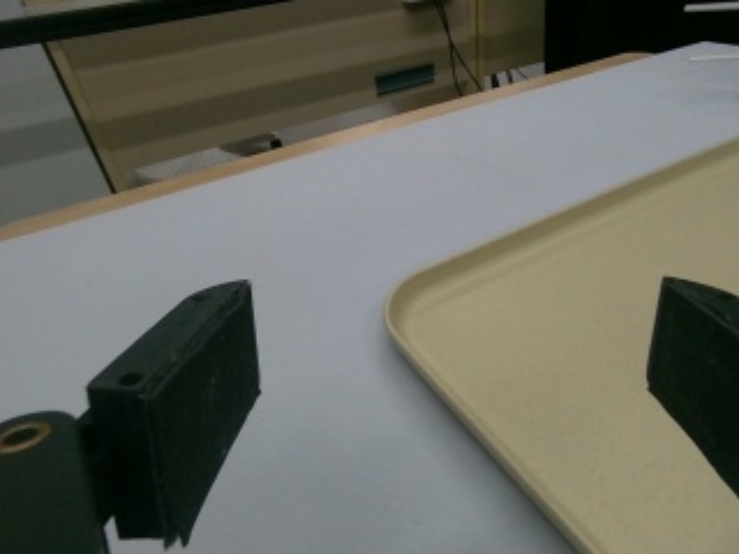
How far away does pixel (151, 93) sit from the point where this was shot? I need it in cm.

about 123.9 centimetres

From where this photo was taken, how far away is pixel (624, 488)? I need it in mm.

about 154 millimetres

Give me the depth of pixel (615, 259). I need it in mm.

about 253 millimetres

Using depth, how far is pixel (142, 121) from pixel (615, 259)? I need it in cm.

about 127.6 centimetres

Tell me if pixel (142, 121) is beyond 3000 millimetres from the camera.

no

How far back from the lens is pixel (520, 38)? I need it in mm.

about 1576 millimetres

